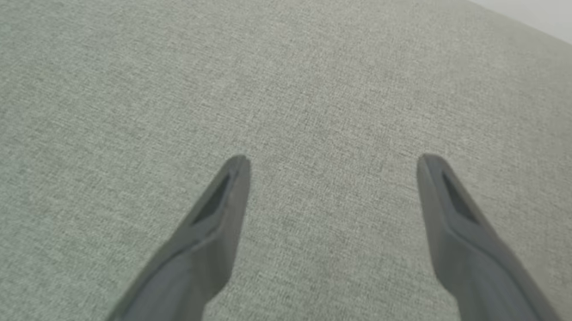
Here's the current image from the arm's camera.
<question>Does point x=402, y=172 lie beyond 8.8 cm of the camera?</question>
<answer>yes</answer>
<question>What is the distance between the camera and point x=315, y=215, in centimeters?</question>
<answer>That's 19.0 cm.</answer>
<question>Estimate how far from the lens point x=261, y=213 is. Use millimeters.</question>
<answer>Looks like 188 mm.</answer>
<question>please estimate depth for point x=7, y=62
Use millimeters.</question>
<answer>About 220 mm from the camera.</answer>
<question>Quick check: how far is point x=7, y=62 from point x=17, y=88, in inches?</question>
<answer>The distance is about 0.8 in.</answer>
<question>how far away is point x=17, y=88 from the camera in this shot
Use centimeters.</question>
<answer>Maybe 21.1 cm.</answer>
